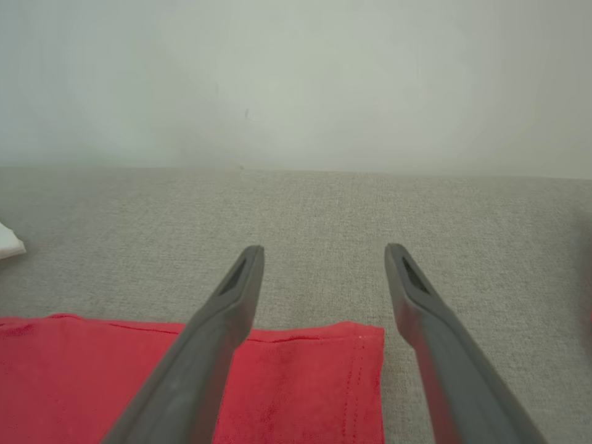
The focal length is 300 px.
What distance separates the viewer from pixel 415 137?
42.2 centimetres

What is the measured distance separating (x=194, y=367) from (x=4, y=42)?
0.601 metres

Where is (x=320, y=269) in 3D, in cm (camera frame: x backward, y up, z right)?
(-21.6, -3.4, 1.8)

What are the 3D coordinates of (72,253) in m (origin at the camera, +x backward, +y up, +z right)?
(-0.258, -0.025, -0.176)

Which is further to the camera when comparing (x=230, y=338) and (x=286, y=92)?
(x=286, y=92)

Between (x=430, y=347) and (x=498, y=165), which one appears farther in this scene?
(x=498, y=165)

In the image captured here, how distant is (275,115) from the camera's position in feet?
1.457

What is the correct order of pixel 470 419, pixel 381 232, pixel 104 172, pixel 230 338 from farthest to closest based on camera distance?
pixel 104 172, pixel 381 232, pixel 230 338, pixel 470 419

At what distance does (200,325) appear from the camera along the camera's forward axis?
0.078 m

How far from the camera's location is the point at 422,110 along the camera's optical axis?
398 mm

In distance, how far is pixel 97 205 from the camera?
12.33 inches

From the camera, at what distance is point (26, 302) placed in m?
0.223

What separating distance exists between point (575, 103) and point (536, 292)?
327 millimetres

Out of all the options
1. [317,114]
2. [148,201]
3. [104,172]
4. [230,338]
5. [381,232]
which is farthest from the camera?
[317,114]

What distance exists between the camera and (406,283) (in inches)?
3.39

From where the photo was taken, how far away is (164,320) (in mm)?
198

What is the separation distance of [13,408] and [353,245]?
221mm

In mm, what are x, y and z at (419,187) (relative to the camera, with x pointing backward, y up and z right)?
(-293, 35, 123)

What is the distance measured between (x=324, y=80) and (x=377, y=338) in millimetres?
345

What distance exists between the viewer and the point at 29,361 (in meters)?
0.182

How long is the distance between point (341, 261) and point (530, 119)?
1.172 feet

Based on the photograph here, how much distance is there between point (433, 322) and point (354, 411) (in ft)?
0.304
